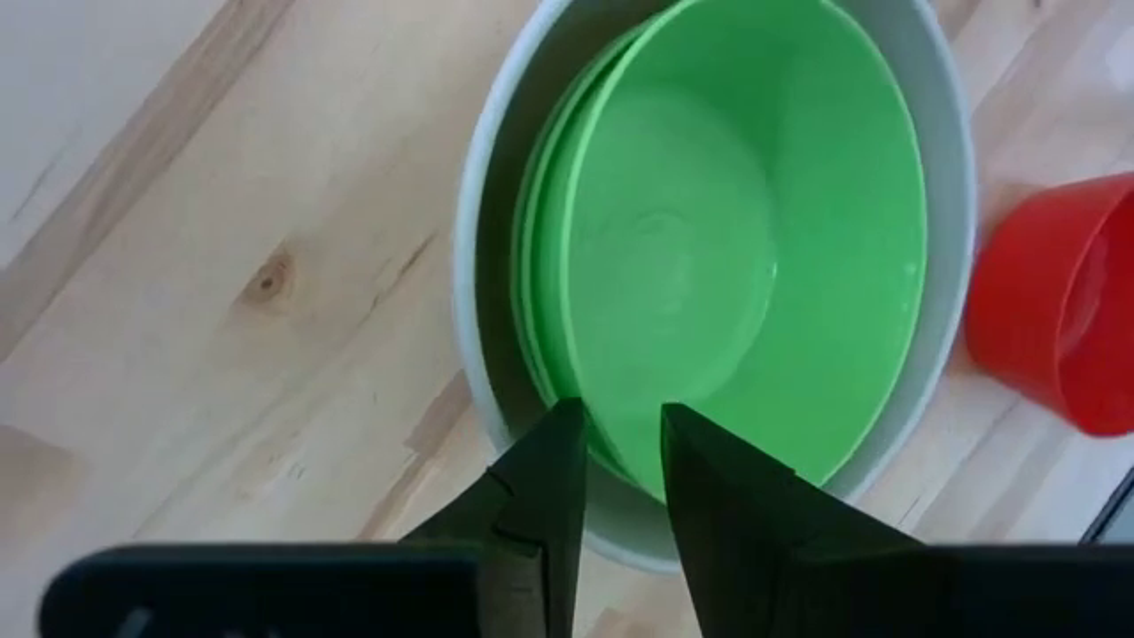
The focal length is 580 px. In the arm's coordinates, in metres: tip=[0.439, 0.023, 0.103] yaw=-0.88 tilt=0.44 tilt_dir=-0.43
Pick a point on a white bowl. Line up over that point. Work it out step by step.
White bowl: pixel (573, 27)
Where the gripper would land: (500, 343)
Offset right in the picture: about 0.004 m
Offset up in the picture: about 0.083 m
Picture right, in the arm's axes = (cos(yaw), sin(yaw)) = (cos(-0.88), sin(-0.88)) = (0.637, -0.771)
Picture up, in the arm's axes = (-sin(yaw), cos(yaw)) = (0.771, 0.637)
Move = offset right * picture right + offset up * picture up = 0.004 * (0.637, -0.771) + 0.083 * (0.771, 0.637) = (0.067, 0.050) m
Goal = tip + move = (0.439, 0.023) + (0.067, 0.050) = (0.506, 0.073) m
Length of the move = sqrt(0.067^2 + 0.050^2) = 0.084 m
Lined up before the move (within 0.02 m)? 0.084 >= 0.02, so no
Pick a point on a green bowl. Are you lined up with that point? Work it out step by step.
Green bowl: pixel (730, 233)
Where the gripper would land: (500, 343)
Offset right in the picture: about 0.060 m
Offset up in the picture: about 0.036 m
Picture right, in the arm's axes = (cos(yaw), sin(yaw)) = (cos(-0.88), sin(-0.88)) = (0.637, -0.771)
Picture up, in the arm's axes = (-sin(yaw), cos(yaw)) = (0.771, 0.637)
Move = offset right * picture right + offset up * picture up = 0.060 * (0.637, -0.771) + 0.036 * (0.771, 0.637) = (0.066, -0.023) m
Goal = tip + move = (0.439, 0.023) + (0.066, -0.023) = (0.505, 0.000) m
Length of the move = sqrt(0.066^2 + (-0.023)^2) = 0.070 m
Lined up (within 0.02 m)? 0.070 >= 0.02, so no
